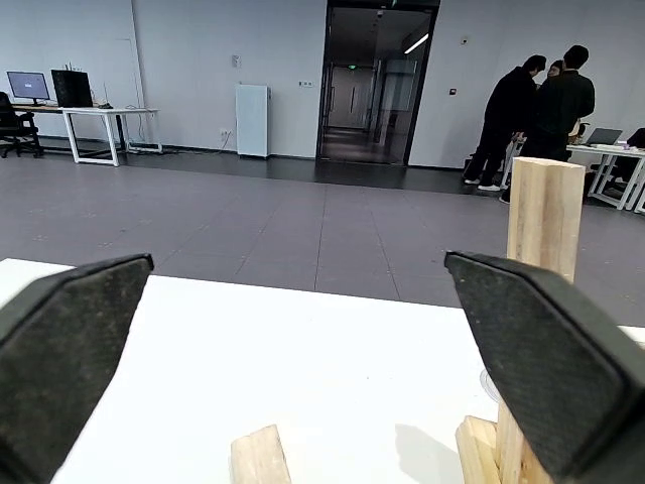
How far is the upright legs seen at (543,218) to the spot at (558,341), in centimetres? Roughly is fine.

12 centimetres

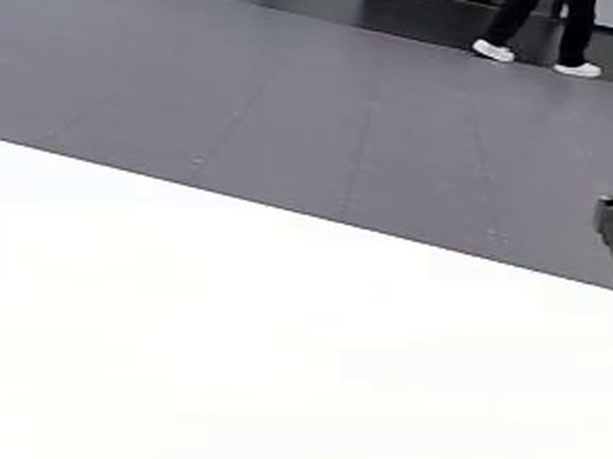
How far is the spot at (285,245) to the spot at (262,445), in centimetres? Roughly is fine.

17 centimetres

